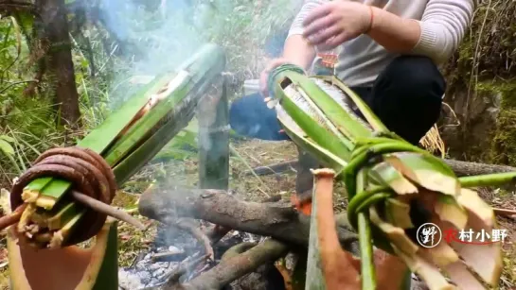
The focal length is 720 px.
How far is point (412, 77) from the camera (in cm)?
137.9
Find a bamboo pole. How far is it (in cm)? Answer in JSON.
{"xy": [214, 140], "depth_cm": 159.8}
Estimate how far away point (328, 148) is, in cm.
101.3
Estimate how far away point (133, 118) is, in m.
1.14
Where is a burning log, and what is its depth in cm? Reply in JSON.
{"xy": [237, 214], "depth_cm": 124.2}
